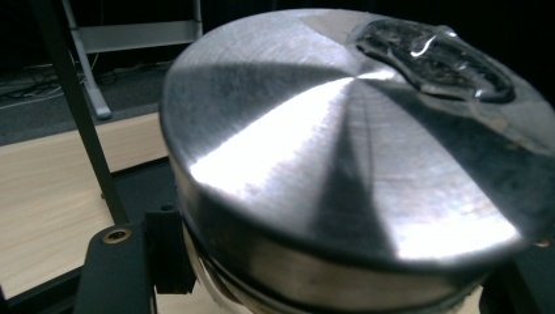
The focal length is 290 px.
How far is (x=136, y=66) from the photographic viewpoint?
225.4 cm

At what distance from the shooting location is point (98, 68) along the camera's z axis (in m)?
2.078

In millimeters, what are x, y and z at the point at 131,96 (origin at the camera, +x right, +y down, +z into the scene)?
(-1008, -422, 1950)

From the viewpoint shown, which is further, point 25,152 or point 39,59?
point 39,59

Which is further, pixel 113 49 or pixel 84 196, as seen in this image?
pixel 113 49

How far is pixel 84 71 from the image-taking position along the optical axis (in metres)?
1.908

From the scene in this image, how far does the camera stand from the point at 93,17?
1.811 meters

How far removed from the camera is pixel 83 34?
1.814 meters

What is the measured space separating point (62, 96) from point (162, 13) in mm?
891

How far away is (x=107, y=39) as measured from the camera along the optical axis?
6.293 ft

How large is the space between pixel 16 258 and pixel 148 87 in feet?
6.636

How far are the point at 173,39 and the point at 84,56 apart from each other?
24.14 inches

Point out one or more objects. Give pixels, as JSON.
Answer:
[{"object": "round brushed-steel lid", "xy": [347, 151]}]

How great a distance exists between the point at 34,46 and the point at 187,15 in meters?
1.050

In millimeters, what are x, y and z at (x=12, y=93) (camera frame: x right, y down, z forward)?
(-1748, -421, 1860)

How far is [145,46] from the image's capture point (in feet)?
6.810

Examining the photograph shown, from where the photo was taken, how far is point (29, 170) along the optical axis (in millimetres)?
371
